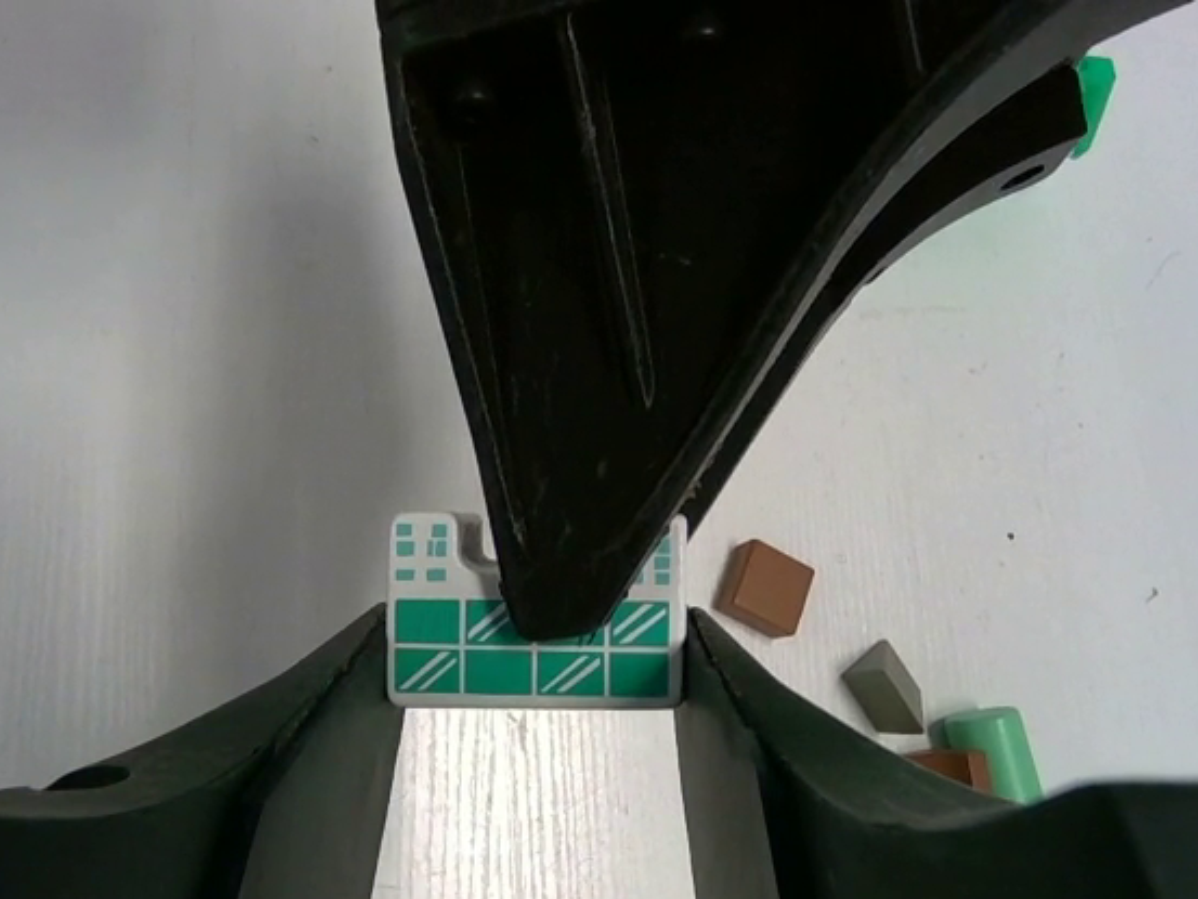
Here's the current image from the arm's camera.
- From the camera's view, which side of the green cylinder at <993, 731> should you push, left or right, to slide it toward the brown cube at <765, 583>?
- Right
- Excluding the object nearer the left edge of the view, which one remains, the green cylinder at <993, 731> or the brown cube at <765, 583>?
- The green cylinder
